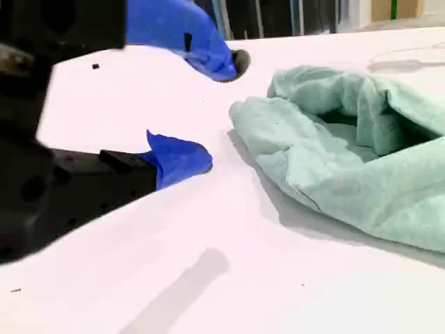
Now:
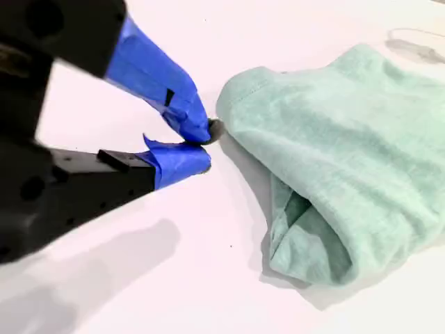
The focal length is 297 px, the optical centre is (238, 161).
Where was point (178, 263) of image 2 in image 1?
[249, 320]
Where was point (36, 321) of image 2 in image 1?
out of view
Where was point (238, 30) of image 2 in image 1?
[237, 96]
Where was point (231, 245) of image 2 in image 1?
[303, 285]
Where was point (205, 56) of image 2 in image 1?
[215, 122]
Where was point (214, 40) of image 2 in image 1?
[219, 109]
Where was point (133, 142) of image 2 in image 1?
[168, 208]
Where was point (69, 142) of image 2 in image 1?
[107, 224]
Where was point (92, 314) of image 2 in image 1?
out of view
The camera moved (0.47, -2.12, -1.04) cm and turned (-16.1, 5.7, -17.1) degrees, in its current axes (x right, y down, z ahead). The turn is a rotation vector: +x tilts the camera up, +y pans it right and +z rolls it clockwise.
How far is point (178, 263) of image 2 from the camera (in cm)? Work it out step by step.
Same point in image 1: (249, 320)
Lens distortion: too large to triangulate
Depth by eye ≈ 12.8 cm
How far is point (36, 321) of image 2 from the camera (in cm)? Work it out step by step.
Same point in image 1: out of view, so can't triangulate
Depth by eye ≈ 10.8 cm
